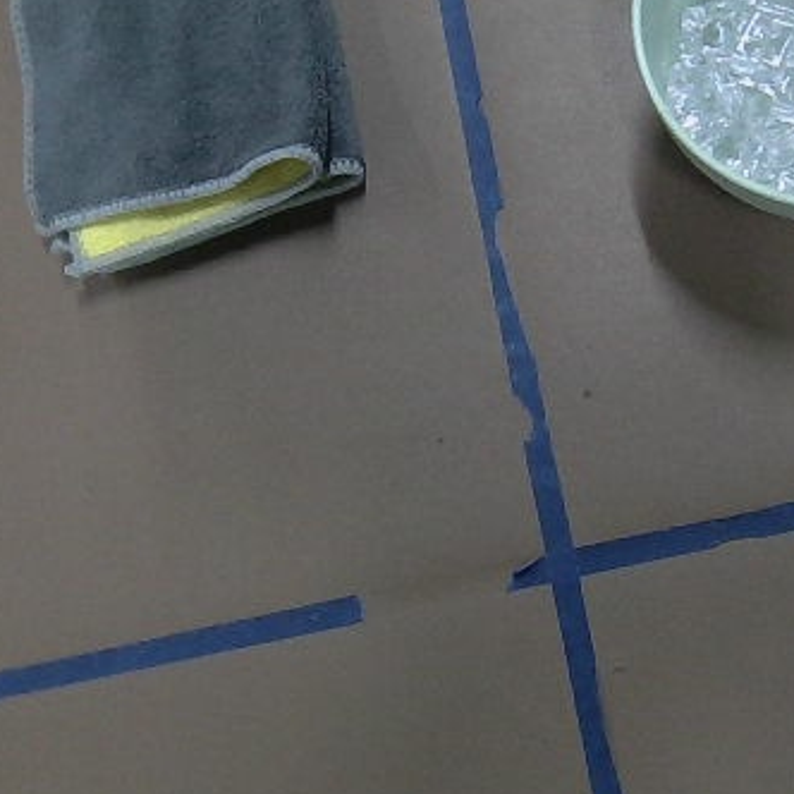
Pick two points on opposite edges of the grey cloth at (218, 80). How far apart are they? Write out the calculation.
Actual size ≈ 12.4 cm
Edge pixels: (28, 128), (341, 50)
Size in pixels = √((341 - 28)² + (128 - 50)²) = 323 px
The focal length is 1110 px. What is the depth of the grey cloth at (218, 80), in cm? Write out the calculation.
Distance = focal length × actual size / size in pixels = 1110 × 12.4 / 323 = 42.6 cm
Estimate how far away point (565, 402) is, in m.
0.39
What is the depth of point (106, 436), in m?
0.41
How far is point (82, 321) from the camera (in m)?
0.42
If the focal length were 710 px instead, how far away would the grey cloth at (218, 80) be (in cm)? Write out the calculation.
Distance = focal length × actual size / size in pixels = 710 × 12.4 / 323 = 27.3 cm
